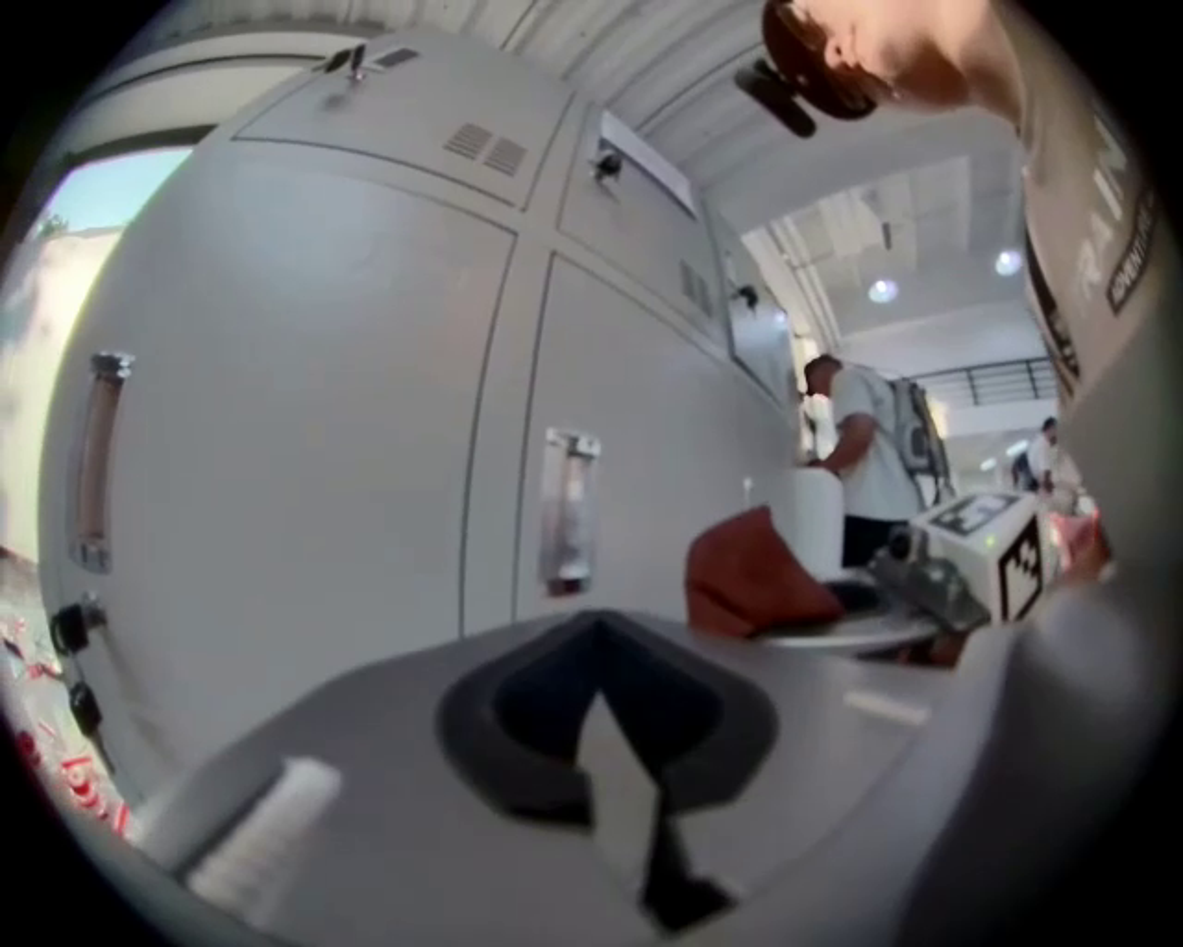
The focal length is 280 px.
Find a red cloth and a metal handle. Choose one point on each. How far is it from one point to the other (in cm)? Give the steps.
Red cloth: pixel (745, 579), depth ≈ 10.9 cm
Metal handle: pixel (568, 465), depth ≈ 18.4 cm
Gap in the image plane ≈ 9.8 cm
Depth gap = 18.4 - 10.9 = 7.5 cm
Straight-line distance = √(gap in the image plane² + depth gap²) = √(9.8² + 7.5²) = 12.3 cm
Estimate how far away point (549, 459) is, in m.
0.175
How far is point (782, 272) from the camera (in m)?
3.431
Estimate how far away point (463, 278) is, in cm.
14.4
